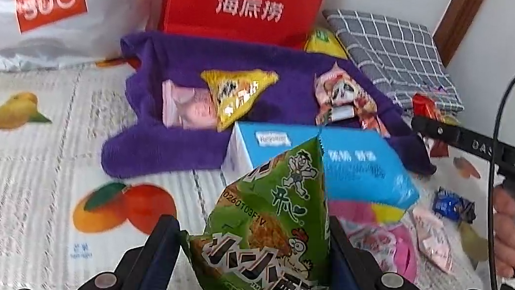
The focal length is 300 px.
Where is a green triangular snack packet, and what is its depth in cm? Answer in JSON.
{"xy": [273, 236], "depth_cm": 9.6}
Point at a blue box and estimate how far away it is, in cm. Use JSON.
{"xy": [351, 167], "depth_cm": 23.0}
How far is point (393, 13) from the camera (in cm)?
58.9
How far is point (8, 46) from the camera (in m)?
0.273
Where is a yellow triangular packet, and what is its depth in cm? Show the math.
Position in the image: (236, 95)
Endpoints: (212, 101), (278, 80)
Size in the image = sqrt((278 - 212)^2 + (101 - 80)^2) = 69 px
True size ≈ 6.5 cm
Depth = focal length * true size / size in the image = 300 * 6.5 / 69 = 28.3 cm
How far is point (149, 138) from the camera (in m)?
0.234
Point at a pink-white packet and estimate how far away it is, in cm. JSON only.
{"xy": [344, 98], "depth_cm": 35.6}
